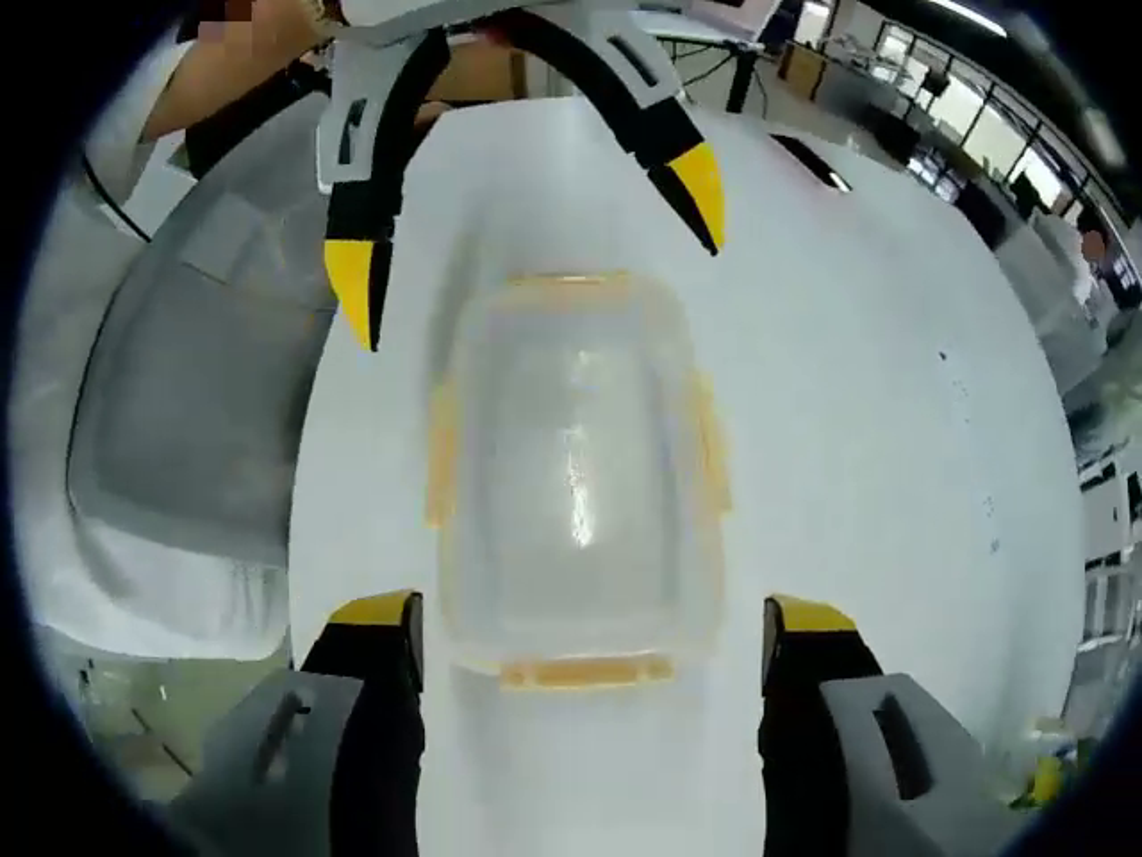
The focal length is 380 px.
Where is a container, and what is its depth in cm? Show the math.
Pixel: (580, 490)
Opposite edges: (430, 480), (725, 480)
Apparent size = 725 - 430 = 295 px
True size ≈ 17.6 cm
Depth = focal length × true size / apparent size = 380 × 17.6 / 295 = 22.7 cm
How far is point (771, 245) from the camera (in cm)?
29.2
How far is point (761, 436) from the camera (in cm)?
22.6
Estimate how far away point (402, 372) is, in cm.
23.5
